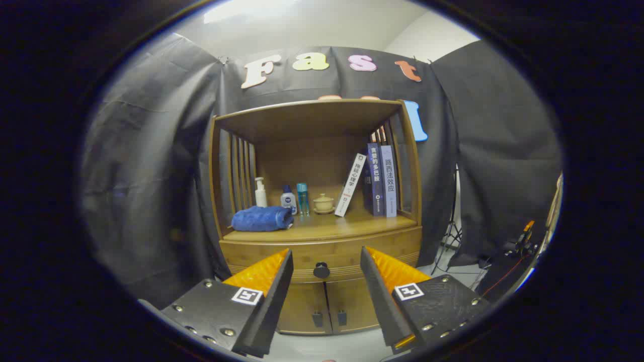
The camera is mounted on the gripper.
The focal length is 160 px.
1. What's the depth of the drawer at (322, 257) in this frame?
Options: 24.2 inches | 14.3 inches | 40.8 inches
14.3 inches
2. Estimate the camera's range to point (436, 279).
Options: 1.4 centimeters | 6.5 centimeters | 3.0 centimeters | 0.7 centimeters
6.5 centimeters
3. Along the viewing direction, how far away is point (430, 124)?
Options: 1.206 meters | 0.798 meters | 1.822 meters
0.798 meters
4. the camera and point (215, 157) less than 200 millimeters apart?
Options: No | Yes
No
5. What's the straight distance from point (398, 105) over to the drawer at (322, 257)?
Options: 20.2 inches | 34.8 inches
20.2 inches
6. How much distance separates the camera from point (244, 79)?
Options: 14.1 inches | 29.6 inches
29.6 inches
